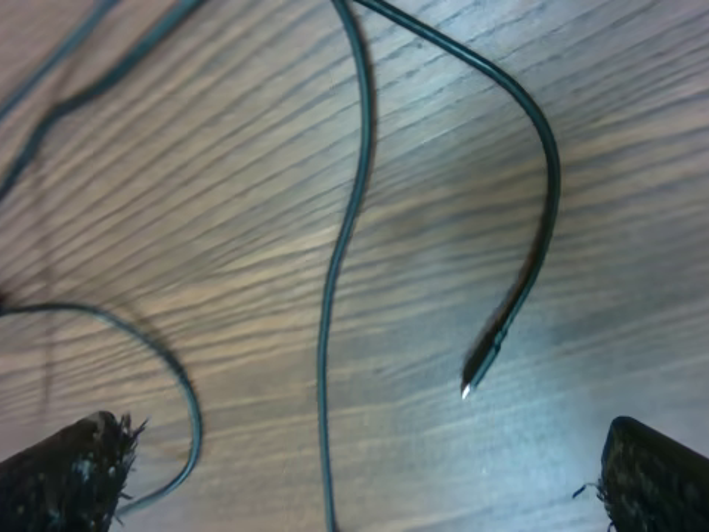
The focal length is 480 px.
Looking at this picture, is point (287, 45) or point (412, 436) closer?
point (287, 45)

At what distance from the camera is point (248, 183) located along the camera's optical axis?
0.22 metres

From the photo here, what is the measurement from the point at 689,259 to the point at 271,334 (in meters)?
0.19

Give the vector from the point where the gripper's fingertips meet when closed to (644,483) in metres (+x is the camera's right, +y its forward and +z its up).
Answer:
(0.047, -0.014, -0.003)

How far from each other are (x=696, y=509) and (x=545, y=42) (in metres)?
0.16

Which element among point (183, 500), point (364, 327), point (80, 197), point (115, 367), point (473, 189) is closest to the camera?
point (473, 189)

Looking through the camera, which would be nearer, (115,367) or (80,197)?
(80,197)

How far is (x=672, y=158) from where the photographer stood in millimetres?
171

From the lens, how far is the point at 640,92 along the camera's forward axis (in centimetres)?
16.8

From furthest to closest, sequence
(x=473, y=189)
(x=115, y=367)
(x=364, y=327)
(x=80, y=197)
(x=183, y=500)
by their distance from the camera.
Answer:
(x=183, y=500), (x=115, y=367), (x=80, y=197), (x=364, y=327), (x=473, y=189)

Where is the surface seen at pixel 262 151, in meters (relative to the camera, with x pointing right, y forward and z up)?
(-0.041, 0.214, 0.051)

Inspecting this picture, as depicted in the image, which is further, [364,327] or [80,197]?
[80,197]

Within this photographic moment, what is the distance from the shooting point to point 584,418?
21.3cm

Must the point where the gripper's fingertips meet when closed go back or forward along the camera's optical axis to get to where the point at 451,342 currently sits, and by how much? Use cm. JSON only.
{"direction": "forward", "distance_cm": 12.4}

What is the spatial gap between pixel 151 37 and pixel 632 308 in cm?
23.5

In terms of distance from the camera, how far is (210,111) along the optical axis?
8.43 inches

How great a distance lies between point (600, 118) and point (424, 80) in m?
0.07

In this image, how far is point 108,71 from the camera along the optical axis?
8.71 inches

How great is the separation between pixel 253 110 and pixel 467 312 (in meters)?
0.13

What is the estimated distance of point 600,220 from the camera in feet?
0.61

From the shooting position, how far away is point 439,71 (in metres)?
0.18

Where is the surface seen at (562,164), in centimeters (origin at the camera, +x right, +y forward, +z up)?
(8.1, 18.2, 3.9)

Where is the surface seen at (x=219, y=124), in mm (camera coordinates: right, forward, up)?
(-60, 215, 63)

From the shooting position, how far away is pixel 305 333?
238 mm

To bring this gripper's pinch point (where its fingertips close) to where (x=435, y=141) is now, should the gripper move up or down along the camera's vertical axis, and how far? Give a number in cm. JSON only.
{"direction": "up", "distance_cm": 8.5}

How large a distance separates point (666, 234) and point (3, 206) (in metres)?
0.32

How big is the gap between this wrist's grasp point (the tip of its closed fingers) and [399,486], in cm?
18.0
